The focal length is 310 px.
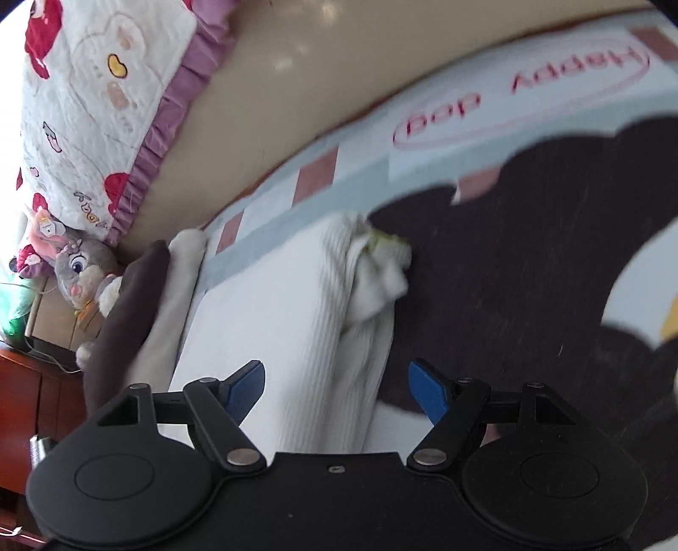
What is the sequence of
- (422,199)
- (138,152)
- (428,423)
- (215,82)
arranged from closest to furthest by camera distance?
(428,423) → (422,199) → (215,82) → (138,152)

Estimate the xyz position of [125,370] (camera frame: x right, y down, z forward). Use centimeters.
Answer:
(-33.8, 12.6, 41.8)

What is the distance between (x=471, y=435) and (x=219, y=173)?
536mm

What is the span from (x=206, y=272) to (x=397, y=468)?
1.708 feet

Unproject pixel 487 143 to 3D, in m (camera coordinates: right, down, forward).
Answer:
(0.118, -0.114, 0.203)

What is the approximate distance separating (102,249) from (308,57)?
2.585 ft

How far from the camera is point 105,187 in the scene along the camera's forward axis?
505mm

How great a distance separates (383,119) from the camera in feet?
1.023

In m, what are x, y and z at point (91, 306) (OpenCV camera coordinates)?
(-0.648, 0.037, 0.659)

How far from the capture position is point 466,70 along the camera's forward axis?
244 millimetres

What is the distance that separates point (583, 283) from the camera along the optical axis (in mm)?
128

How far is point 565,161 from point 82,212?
0.905m

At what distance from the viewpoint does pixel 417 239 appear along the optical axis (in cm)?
22.3

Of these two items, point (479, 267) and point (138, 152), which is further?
point (138, 152)

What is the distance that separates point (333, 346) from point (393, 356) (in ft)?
0.160

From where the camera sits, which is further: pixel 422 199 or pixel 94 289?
pixel 94 289

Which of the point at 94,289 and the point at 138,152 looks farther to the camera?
the point at 94,289

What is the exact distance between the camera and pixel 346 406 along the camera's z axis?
0.182 meters

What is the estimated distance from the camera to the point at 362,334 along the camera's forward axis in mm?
192

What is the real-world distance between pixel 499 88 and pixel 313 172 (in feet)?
0.786

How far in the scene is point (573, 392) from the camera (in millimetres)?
116

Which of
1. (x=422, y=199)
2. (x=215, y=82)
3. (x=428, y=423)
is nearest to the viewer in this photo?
(x=428, y=423)

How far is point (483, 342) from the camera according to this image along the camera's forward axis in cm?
16.3
